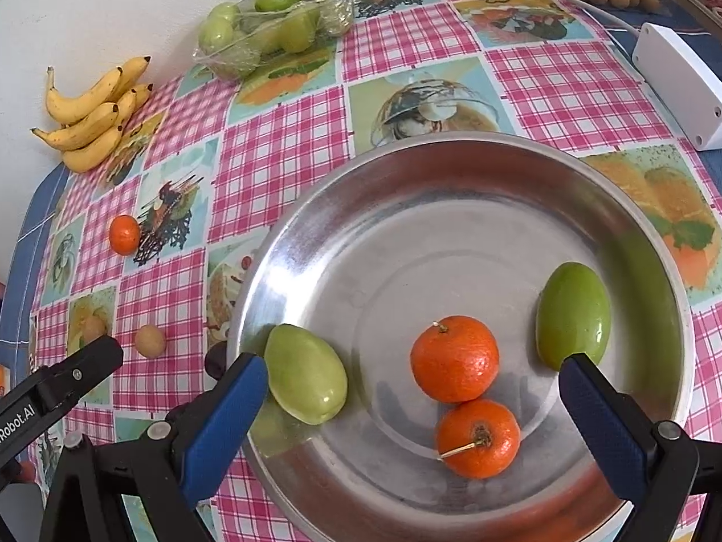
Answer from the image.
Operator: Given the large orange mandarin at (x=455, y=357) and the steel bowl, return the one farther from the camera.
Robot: steel bowl
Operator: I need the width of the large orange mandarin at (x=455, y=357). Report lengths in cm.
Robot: 4.0
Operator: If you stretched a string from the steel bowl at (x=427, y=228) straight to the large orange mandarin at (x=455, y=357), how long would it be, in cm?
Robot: 8.8
